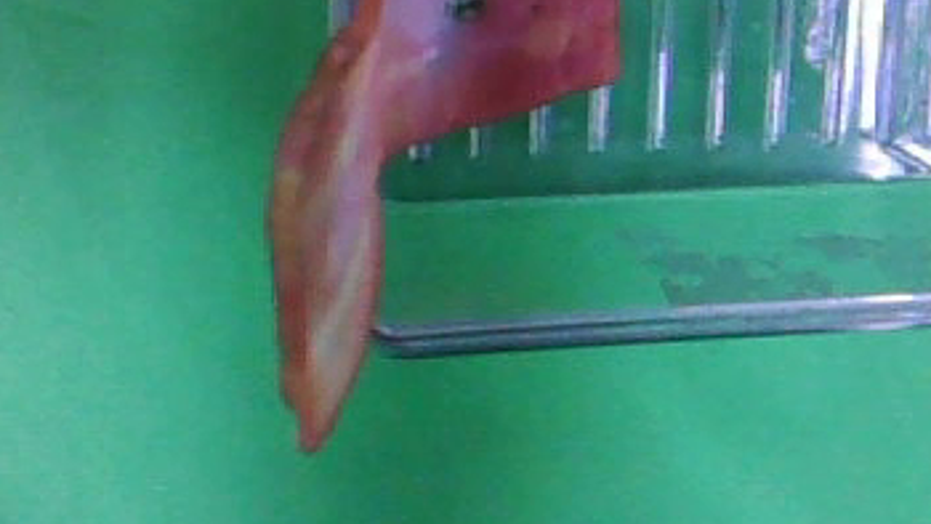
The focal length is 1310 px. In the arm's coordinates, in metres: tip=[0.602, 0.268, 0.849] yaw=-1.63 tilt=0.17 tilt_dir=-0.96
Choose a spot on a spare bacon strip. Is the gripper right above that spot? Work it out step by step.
Spare bacon strip: pixel (432, 51)
Where the gripper would land: (385, 264)
Offset right in the picture: about 0.015 m
Offset up in the picture: about 0.011 m
Picture right, in the arm's axes = (cos(yaw), sin(yaw)) = (cos(-1.63), sin(-1.63)) = (-0.059, -0.998)
Picture up, in the arm's axes = (-sin(yaw), cos(yaw)) = (0.998, -0.059)
Move = offset right * picture right + offset up * picture up = 0.015 * (-0.059, -0.998) + 0.011 * (0.998, -0.059) = (0.010, -0.016) m
New position = tip + move = (0.602, 0.268) + (0.010, -0.016) = (0.612, 0.252) m
Distance to move = sqrt(0.010^2 + (-0.016)^2) = 0.019 m
Lined up (within 0.02 m)? 0.019 < 0.02, so yes
